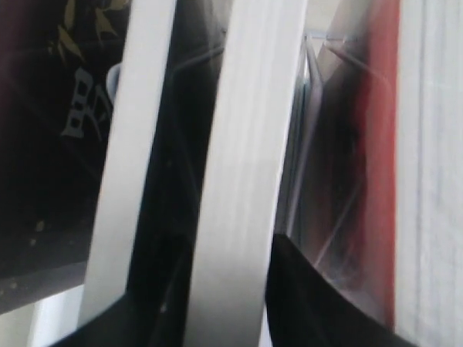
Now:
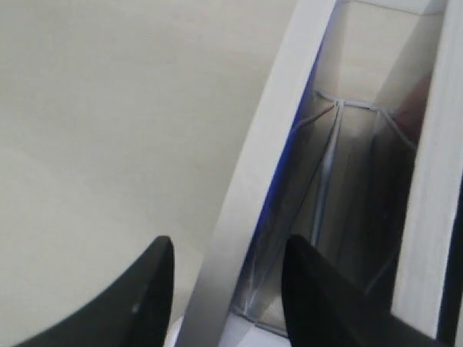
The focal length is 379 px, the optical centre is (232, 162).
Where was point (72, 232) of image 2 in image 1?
out of view
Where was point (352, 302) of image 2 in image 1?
on the gripper
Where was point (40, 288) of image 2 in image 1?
out of view
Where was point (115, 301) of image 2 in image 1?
on the gripper
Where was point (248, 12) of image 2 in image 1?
out of view
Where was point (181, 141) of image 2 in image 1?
hidden
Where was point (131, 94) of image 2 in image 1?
out of view
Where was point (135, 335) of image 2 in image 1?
on the gripper
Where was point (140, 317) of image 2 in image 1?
on the gripper
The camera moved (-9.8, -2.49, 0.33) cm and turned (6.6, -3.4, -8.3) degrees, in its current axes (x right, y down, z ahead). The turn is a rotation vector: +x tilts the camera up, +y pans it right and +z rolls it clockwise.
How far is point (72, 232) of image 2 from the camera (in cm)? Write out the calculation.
In image 1: out of view, so can't triangulate
Estimated depth ≈ 34.0 cm
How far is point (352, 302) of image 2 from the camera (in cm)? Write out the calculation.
In image 1: it moves with the camera, so can't triangulate
Estimated depth ≈ 8.1 cm
